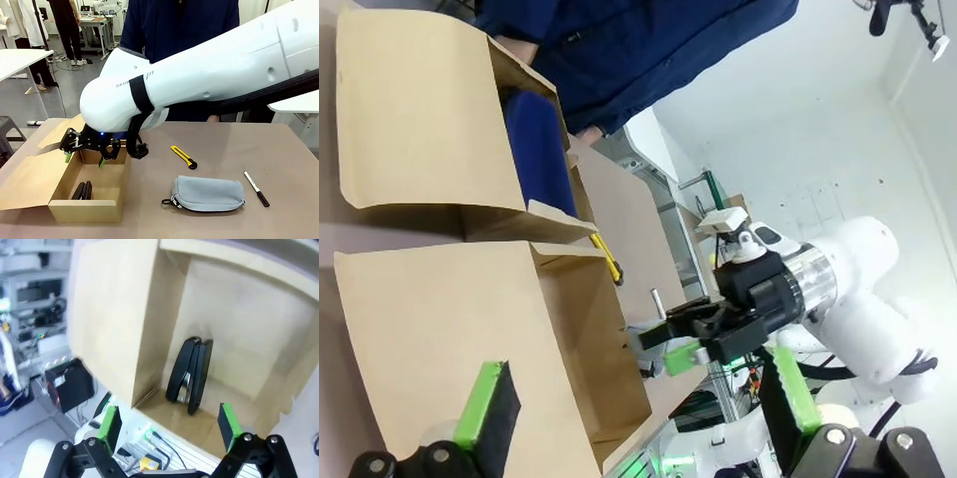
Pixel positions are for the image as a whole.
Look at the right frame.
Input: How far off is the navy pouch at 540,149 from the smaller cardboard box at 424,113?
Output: 8.6 in
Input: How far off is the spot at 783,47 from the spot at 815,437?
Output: 126.6 in
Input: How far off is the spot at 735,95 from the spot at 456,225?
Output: 121.8 in
